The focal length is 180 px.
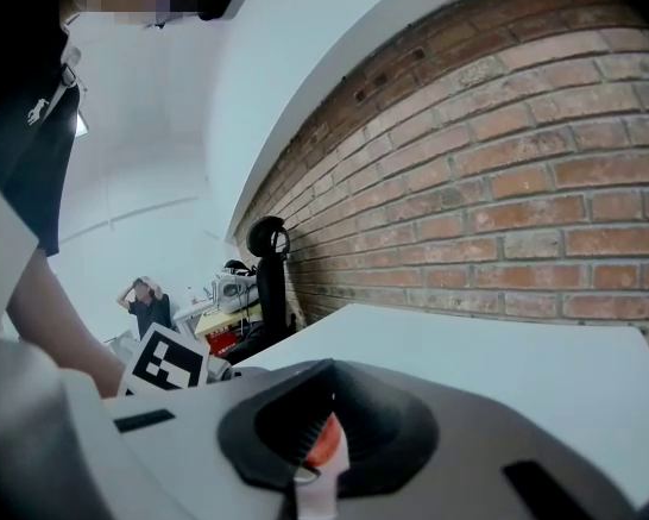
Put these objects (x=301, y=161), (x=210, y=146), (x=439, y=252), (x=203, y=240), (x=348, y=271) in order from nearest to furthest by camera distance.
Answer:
(x=439, y=252) < (x=348, y=271) < (x=301, y=161) < (x=210, y=146) < (x=203, y=240)

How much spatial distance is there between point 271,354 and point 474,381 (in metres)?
0.46

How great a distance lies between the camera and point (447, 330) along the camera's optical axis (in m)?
0.31

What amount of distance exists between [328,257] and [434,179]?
46.1cm

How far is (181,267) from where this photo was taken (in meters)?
1.91

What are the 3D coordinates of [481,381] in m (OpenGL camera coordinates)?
(0.224, -0.173, -0.168)

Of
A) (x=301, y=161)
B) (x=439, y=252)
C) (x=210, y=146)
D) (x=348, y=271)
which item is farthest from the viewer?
(x=210, y=146)

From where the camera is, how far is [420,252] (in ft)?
1.30

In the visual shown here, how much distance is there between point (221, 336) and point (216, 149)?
179.0cm

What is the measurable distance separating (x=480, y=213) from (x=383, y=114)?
32.5 centimetres

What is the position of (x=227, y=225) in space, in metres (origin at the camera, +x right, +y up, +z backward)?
(-0.899, 0.326, -1.583)

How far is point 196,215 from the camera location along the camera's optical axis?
81.37 inches

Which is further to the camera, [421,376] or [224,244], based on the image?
[224,244]

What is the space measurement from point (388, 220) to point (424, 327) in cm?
28.2

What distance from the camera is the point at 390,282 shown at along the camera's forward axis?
1.608 ft

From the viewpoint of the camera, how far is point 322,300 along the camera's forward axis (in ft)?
2.69

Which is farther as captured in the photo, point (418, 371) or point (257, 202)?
point (257, 202)

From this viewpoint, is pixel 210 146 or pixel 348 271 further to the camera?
pixel 210 146

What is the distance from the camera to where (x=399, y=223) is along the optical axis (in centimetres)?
42.3

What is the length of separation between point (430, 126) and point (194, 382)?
0.54m

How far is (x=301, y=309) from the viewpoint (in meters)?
1.05

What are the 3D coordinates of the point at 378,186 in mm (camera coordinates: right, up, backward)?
(138, 195, -442)

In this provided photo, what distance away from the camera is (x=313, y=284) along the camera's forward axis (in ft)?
2.79
